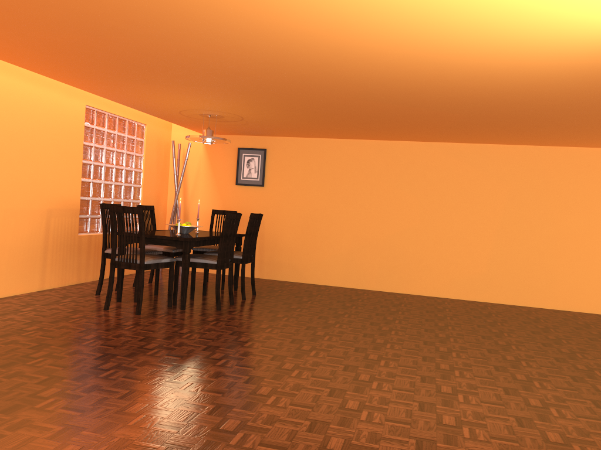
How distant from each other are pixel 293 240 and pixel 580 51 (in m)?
4.08

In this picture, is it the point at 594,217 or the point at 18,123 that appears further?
the point at 594,217

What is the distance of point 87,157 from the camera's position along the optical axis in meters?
5.04

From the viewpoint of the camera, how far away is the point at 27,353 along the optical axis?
2.77 meters

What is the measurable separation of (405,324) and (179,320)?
1774mm

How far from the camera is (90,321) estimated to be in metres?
3.56

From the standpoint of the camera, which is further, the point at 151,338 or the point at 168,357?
the point at 151,338

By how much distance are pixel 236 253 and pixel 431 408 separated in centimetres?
280

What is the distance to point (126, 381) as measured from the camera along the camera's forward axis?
2.45m

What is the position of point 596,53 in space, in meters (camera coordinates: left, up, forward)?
(-1.42, 0.83, 2.49)

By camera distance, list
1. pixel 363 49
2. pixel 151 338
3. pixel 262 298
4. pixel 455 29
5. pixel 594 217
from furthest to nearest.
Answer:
pixel 594 217, pixel 262 298, pixel 151 338, pixel 363 49, pixel 455 29

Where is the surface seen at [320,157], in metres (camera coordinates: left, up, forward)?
(-0.24, 0.79, 6.09)

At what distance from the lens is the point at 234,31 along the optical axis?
2.56 metres

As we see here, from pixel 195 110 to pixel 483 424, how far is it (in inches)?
145

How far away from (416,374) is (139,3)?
2320mm

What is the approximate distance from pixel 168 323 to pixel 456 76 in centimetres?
249

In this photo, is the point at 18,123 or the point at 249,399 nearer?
the point at 249,399

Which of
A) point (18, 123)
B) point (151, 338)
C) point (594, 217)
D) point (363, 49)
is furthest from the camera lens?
point (594, 217)

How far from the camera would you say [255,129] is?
18.8 ft

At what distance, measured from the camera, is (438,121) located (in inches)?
178

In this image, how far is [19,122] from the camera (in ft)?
13.7

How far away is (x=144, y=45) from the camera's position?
9.47ft

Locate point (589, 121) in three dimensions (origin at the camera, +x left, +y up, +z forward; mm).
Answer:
(-2270, 814, 4088)
